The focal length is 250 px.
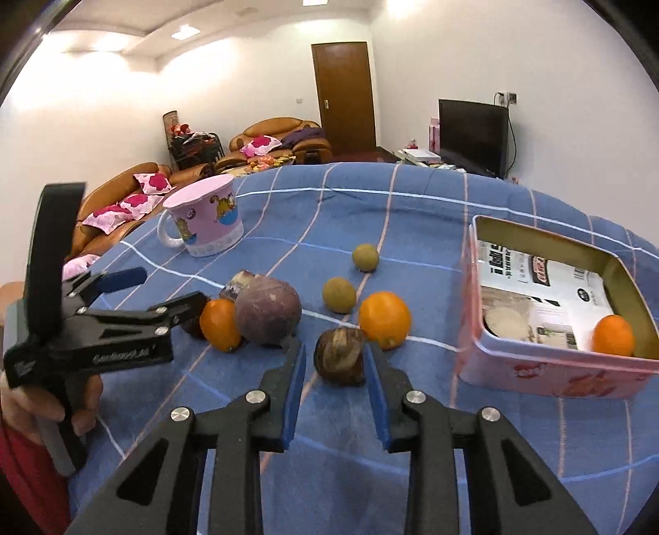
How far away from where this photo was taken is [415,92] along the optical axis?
6.865 feet

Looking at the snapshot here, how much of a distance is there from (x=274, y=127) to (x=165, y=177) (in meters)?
1.69

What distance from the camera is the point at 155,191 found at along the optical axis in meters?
2.15

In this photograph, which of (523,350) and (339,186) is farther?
(339,186)

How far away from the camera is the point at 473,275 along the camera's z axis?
15.7 cm

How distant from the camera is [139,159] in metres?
2.64

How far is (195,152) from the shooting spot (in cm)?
300.9

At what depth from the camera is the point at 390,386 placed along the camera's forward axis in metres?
0.08

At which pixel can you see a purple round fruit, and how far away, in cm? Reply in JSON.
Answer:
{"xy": [268, 315], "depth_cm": 14.9}

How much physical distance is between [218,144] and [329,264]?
13.427 feet

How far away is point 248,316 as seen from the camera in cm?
15.0

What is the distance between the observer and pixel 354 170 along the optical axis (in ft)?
1.02

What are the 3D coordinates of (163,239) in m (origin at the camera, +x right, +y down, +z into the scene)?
(-0.241, -0.063, 0.300)

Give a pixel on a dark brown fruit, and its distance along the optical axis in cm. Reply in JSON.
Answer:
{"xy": [340, 357], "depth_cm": 13.8}

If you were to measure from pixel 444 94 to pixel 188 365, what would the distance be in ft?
8.22

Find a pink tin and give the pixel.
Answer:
[552,370]

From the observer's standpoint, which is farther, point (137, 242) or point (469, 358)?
point (137, 242)

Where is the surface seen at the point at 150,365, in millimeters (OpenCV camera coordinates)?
(-105, 47, 113)

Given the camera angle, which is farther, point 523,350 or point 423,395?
point 523,350

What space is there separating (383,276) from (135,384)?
24.4 centimetres
